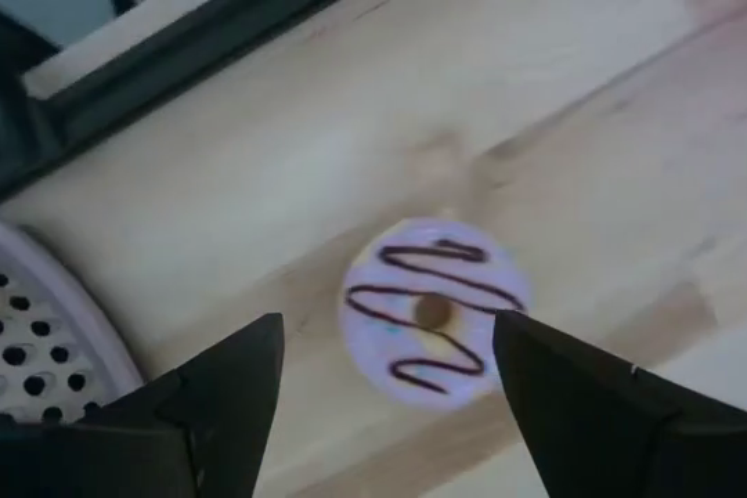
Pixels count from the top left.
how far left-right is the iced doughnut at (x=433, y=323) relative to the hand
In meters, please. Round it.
right 0.02 meters

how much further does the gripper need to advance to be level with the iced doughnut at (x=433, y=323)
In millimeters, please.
68 millimeters

